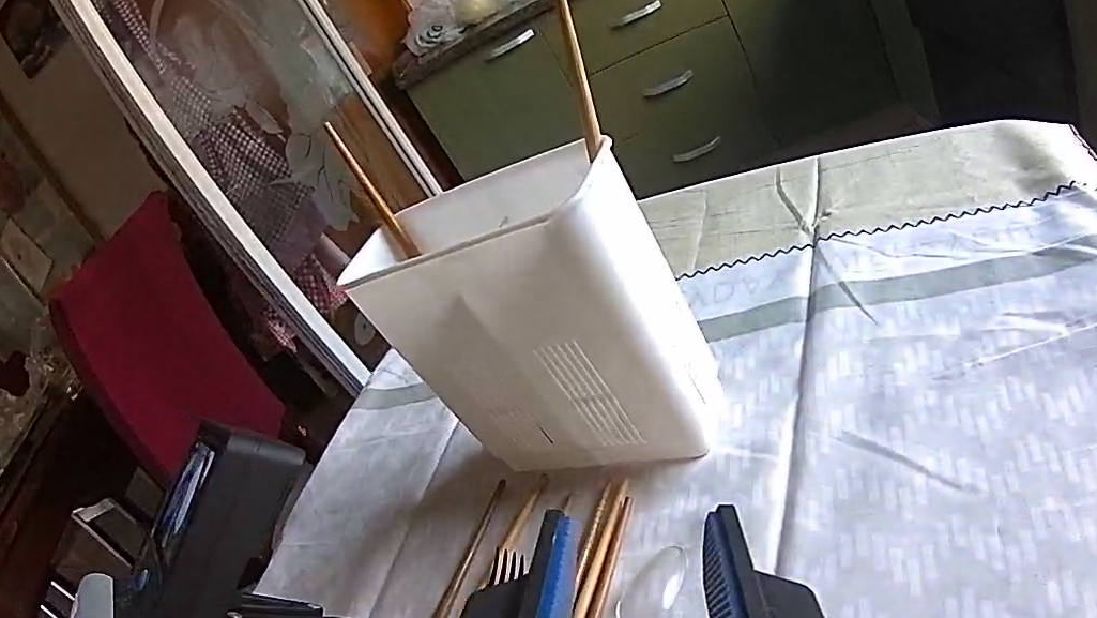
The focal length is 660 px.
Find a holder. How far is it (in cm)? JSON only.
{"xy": [551, 310], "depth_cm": 27.2}
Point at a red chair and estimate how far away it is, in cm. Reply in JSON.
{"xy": [155, 331], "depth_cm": 94.5}
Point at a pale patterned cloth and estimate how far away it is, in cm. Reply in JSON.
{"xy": [958, 417], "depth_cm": 27.9}
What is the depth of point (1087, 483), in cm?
22.5
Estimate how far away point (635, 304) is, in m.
0.271
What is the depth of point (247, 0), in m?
1.028
